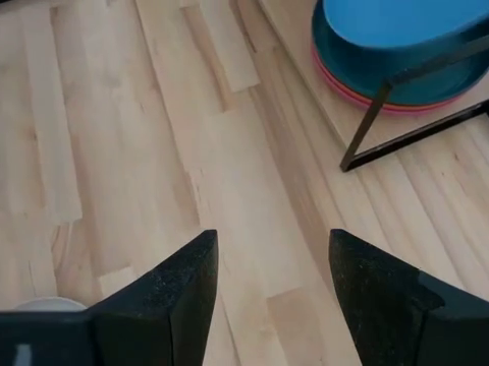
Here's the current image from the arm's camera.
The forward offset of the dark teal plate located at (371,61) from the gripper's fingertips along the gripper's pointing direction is 27.8 centimeters.
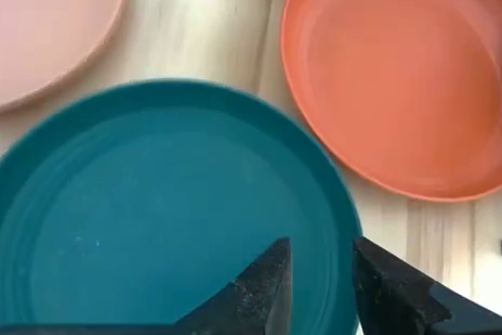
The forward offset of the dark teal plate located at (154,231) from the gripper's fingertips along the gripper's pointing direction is 8.0 centimeters.
